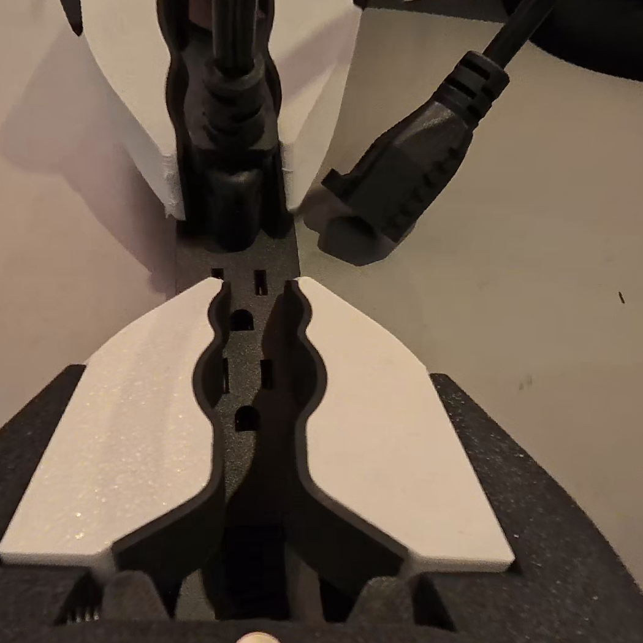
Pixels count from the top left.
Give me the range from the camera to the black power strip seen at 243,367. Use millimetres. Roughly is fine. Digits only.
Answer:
134
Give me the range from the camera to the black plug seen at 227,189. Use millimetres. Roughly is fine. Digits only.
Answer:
131
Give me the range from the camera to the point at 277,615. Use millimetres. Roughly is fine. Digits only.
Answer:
135
